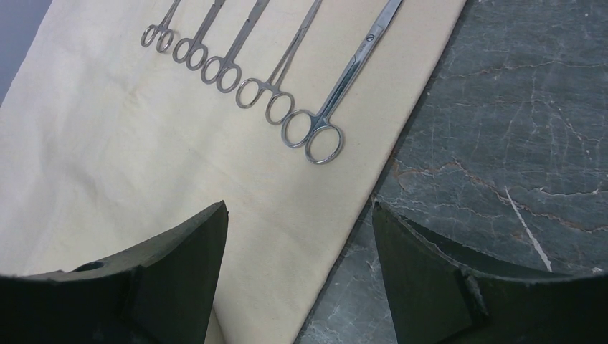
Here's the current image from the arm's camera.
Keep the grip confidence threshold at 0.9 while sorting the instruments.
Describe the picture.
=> Five metal scissor-like instruments lie in a row on a cream cloth beside a dark veined surface, with two black gripper fingers in the foreground.
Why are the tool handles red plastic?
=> They aren't; they're silver metal.
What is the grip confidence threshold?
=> The grip confidence threshold is 0.9.
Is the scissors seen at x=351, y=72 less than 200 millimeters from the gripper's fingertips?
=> yes
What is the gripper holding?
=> Nothing
